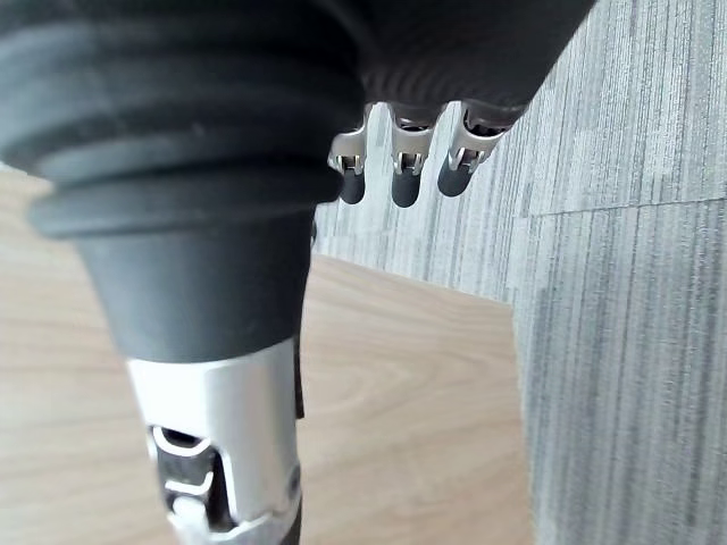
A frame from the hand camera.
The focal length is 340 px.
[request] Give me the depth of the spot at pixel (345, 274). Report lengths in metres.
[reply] I'd say 0.387 m.
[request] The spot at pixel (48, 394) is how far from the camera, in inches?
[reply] Maybe 8.4 in.
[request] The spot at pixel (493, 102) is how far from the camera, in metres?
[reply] Looks like 0.085 m.
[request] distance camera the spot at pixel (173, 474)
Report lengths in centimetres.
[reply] Estimated at 6.4 cm.
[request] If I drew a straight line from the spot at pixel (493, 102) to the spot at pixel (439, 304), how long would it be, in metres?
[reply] Looks like 0.421 m.
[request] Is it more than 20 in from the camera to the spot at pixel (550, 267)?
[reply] yes
